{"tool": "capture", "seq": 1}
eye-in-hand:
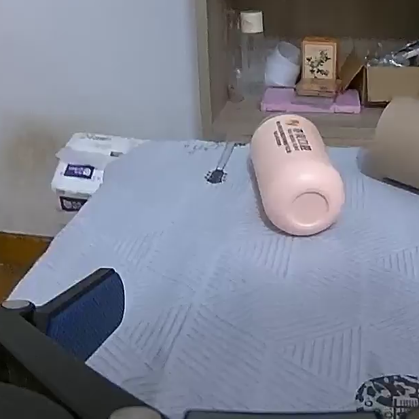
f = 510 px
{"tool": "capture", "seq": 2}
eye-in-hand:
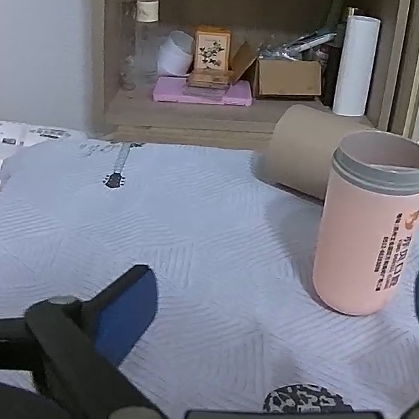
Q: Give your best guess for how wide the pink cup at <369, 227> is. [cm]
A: 5.9
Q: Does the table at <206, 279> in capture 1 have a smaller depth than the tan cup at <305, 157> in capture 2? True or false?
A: True
